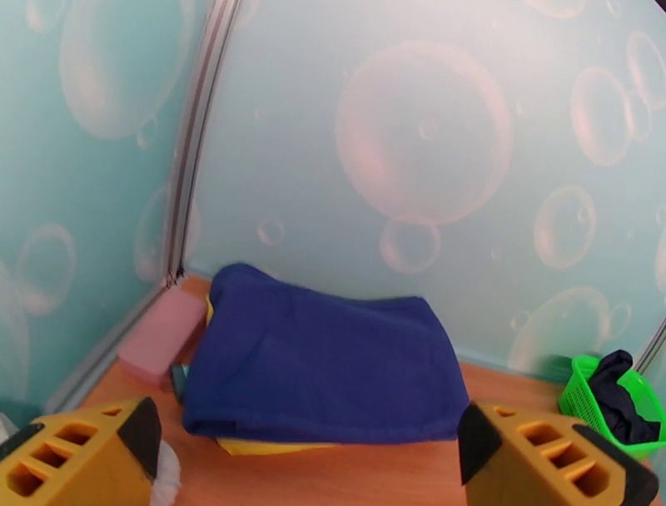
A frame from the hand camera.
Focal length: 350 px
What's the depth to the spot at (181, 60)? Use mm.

406

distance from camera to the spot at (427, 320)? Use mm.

495

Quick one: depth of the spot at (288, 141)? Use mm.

531

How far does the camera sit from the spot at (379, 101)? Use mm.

483

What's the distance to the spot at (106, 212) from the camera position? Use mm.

379

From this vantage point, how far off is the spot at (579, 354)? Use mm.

590

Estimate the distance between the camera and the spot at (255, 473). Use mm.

304

